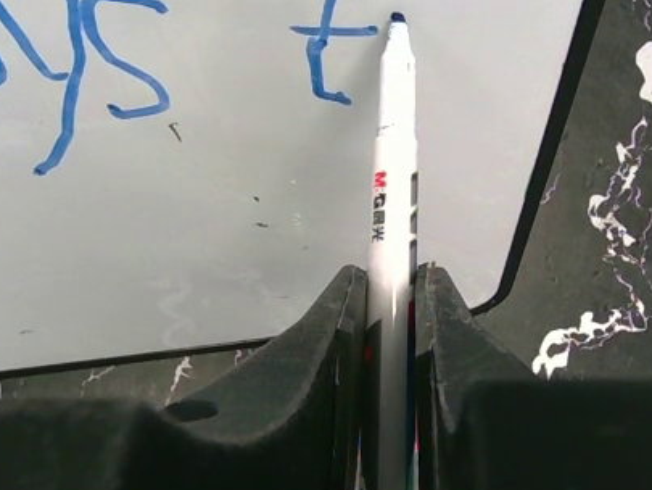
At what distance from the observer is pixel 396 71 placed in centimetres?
15.3

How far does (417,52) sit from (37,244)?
129 mm

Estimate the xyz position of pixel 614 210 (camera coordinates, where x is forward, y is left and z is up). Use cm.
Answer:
(32.4, -14.0, 1.6)

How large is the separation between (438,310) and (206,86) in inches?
3.59

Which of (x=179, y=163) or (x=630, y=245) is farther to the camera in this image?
(x=630, y=245)

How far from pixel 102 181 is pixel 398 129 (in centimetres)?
9.2

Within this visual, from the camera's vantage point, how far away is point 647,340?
326 millimetres

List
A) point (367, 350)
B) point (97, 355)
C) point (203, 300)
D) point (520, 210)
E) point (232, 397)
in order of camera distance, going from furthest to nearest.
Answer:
point (97, 355) → point (203, 300) → point (520, 210) → point (367, 350) → point (232, 397)

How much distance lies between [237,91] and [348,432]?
99 mm

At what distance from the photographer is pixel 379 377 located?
12.7cm

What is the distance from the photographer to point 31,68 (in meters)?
0.165

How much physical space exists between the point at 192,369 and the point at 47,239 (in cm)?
11.4

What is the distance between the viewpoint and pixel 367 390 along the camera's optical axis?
0.127 metres

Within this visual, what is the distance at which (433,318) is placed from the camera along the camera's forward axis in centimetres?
10.7

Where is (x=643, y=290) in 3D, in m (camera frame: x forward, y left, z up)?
(0.326, -0.155, -0.023)

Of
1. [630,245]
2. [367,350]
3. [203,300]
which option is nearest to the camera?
[367,350]

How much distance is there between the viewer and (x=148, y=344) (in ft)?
0.923

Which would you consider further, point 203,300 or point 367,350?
point 203,300

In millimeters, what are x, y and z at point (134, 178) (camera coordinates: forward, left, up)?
(200, 52, 19)

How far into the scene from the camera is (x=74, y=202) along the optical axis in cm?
20.7

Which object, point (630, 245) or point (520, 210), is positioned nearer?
point (520, 210)

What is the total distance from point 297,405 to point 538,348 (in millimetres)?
270

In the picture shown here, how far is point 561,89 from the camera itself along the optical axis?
0.181 m
